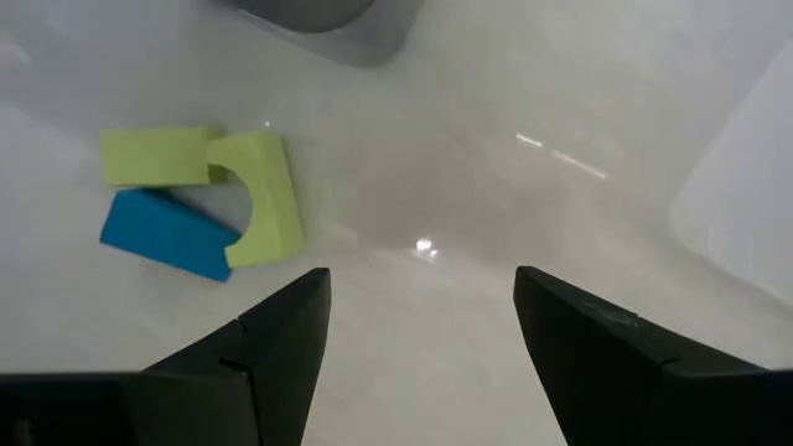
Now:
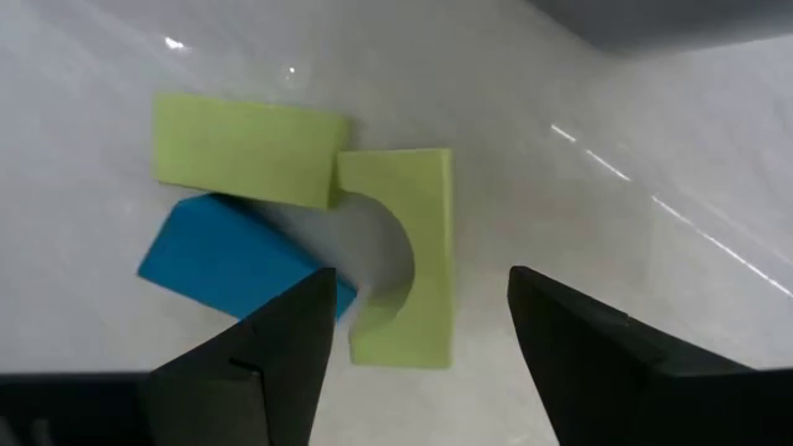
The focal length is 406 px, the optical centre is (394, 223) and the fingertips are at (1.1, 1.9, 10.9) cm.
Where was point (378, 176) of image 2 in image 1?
[222, 151]
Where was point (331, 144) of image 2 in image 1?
[204, 143]
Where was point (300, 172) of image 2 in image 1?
[188, 162]
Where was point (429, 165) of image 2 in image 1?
[249, 142]
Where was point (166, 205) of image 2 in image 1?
[111, 194]
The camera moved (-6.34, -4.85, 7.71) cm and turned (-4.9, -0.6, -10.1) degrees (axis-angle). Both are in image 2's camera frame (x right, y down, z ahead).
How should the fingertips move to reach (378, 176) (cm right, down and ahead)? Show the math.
Same point in image 1: (222, 151)
Lens distortion: small
With the camera's turn undone = (222, 151) rotated by (4.9, 0.6, 10.1) degrees = (242, 86)
Disparity in x = 242 - 378 = -136 px
Pixels from centre = 242 - 394 = -152 px
Depth = (focal length × move right - pixels from centre × move ahead) / disparity = (406 × (-6.34) - (-152) × 7.71) / (-136) = (-2574.04 - (-1171.92)) / (-136) = -1402.12 / (-136) = 10.3 cm
Right of the camera = (x - centre x) × depth / focal length = (378 - 394) × 10.3 / 406 = -0.4 cm
Down from the camera = (y - centre y) × depth / focal length = (176 - 223) × 10.3 / 406 = -1.2 cm
Offset = (right, down, depth) - fingertips = (-0.4, -1.2, 10.3) - (1.1, 1.9, 10.9) = (-1.5, -3.1, -0.6) cm
Would the fingertips close on that exact spot? no
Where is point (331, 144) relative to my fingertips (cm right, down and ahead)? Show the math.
Same point in image 1: (204, 143)
Lens distortion: small
With the camera's turn undone = (204, 143) rotated by (4.9, 0.6, 10.1) degrees = (225, 74)
Disparity in x = 225 - 331 = -106 px
Pixels from centre = 225 - 394 = -169 px
Depth = (focal length × move right - pixels from centre × move ahead) / disparity = (406 × (-6.34) - (-169) × 7.71) / (-106) = (-2574.04 - (-1302.99)) / (-106) = -1271.05 / (-106) = 12.0 cm
Right of the camera = (x - centre x) × depth / focal length = (331 - 394) × 12.0 / 406 = -1.9 cm
Down from the camera = (y - centre y) × depth / focal length = (144 - 223) × 12.0 / 406 = -2.3 cm
Offset = (right, down, depth) - fingertips = (-1.9, -2.3, 12.0) - (1.1, 1.9, 10.9) = (-3.0, -4.2, 1.1) cm
Would the fingertips close on that exact spot? no
